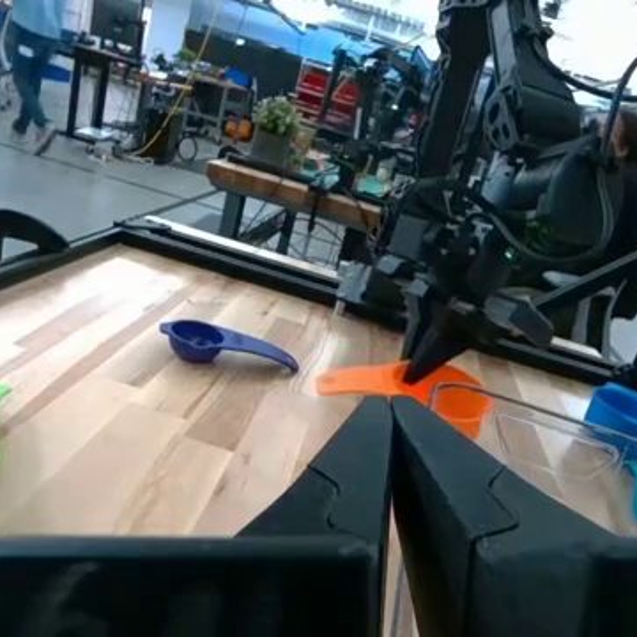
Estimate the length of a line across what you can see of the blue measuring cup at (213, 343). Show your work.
Real span ≈ 11.0 cm
Edge pixels: (169, 339), (284, 350)
Apparent span = √((284 − 169)² + (350 − 339)²) = 116 px
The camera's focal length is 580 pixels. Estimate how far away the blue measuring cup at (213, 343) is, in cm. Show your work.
Distance from the camera = focal length × real span / apparent span = 580 × 11.0 / 116 = 55.0 cm
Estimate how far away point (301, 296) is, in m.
0.78
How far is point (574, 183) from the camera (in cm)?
41.4
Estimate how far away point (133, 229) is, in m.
0.79
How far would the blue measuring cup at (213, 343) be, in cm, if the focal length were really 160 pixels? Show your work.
Distance from the camera = focal length × real span / apparent span = 160 × 11.0 / 116 = 15.2 cm
